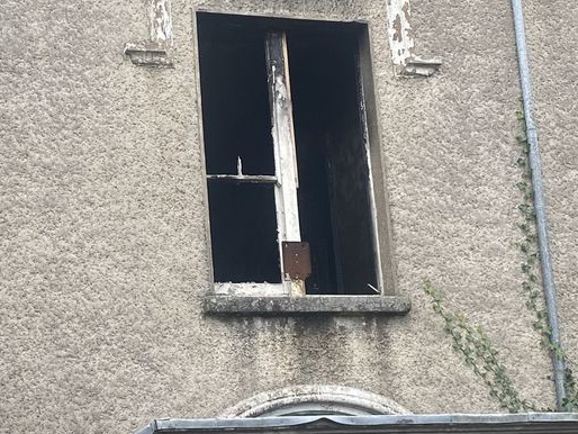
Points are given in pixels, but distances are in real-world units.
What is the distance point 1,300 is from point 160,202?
4.40 ft

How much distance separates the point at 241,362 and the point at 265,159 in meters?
3.28

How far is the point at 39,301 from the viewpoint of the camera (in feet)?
36.5

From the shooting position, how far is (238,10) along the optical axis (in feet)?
40.3

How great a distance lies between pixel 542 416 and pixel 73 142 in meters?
3.64

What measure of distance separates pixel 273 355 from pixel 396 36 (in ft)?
8.72

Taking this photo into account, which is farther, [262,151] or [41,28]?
[262,151]

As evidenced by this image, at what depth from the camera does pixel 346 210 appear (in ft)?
42.5

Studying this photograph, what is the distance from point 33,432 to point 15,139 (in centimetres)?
195

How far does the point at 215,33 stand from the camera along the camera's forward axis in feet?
41.5

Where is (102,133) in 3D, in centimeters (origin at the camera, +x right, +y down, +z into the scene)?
(-128, -57, 1163)

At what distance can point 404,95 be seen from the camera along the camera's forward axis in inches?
496

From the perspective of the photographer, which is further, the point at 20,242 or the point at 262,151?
the point at 262,151

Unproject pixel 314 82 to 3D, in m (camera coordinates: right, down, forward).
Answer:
(0.20, -1.06, 13.39)

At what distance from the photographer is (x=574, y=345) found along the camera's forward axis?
1259cm

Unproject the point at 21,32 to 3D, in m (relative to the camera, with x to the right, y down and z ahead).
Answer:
(-1.83, -1.27, 11.56)

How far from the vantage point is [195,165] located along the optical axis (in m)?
11.8

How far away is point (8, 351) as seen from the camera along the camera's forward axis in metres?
11.0

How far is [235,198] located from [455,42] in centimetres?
283

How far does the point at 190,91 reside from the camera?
12.0 meters
